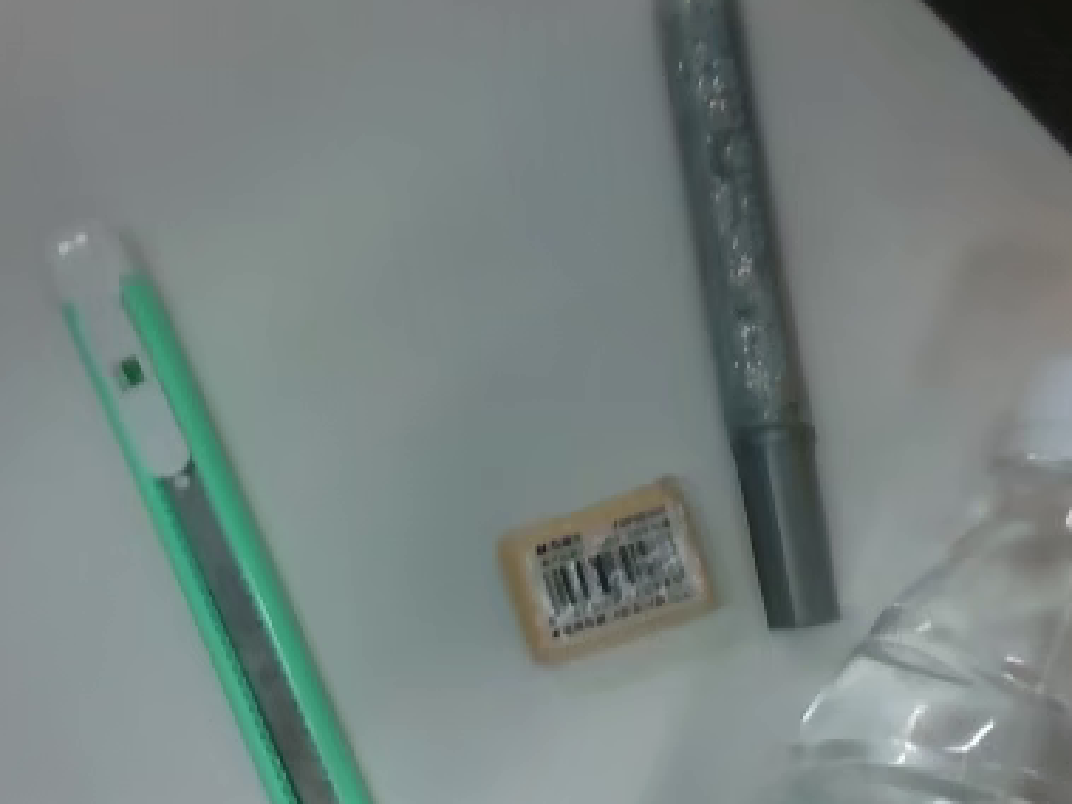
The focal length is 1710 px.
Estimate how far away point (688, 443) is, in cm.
28.9
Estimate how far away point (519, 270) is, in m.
0.30
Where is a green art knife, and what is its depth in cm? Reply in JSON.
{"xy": [224, 612], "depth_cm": 29.5}
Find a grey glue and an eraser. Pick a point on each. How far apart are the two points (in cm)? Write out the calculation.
Grey glue: at (742, 389), depth ~ 28.2 cm
Eraser: at (612, 570), depth ~ 28.1 cm
Gap in the image plane ~ 3.7 cm
Depth gap = 28.2 - 28.1 = 0.1 cm
Straight-line distance = sqrt(gap in the image plane**2 + depth gap**2) = sqrt(3.7**2 + 0.1**2) = 3.7 cm
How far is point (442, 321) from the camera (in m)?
0.30
